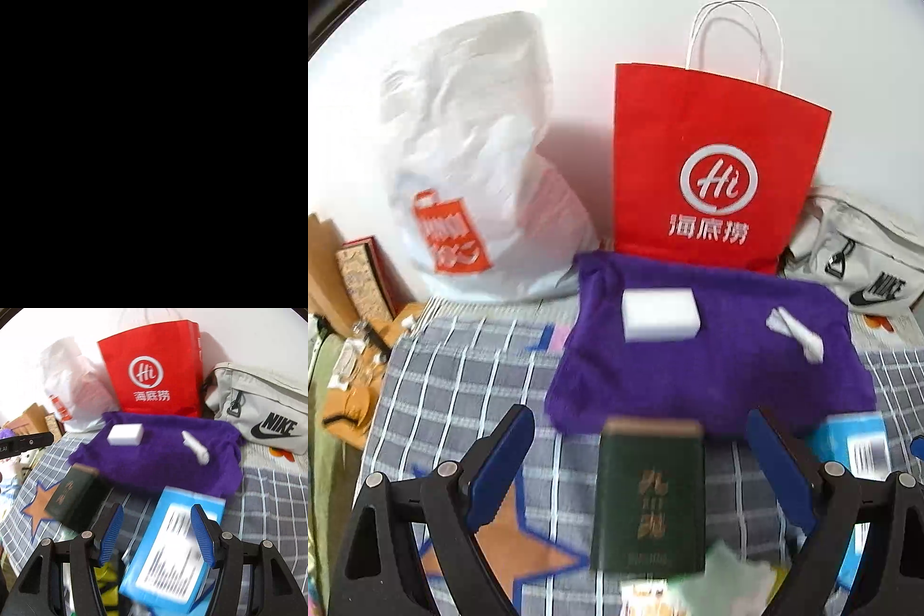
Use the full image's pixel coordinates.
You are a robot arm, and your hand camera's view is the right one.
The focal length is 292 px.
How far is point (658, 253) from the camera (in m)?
0.360
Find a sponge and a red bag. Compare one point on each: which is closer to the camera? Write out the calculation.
Sponge: pixel (661, 315), depth ≈ 30.9 cm
Red bag: pixel (717, 176), depth ≈ 27.0 cm
Compare the depths: 27.0 < 30.9
Closer to the camera: red bag
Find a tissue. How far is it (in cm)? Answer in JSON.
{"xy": [795, 332], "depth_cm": 31.9}
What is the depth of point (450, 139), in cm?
15.7
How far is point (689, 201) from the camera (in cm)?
29.8
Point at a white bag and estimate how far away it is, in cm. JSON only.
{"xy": [470, 190], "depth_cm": 19.3}
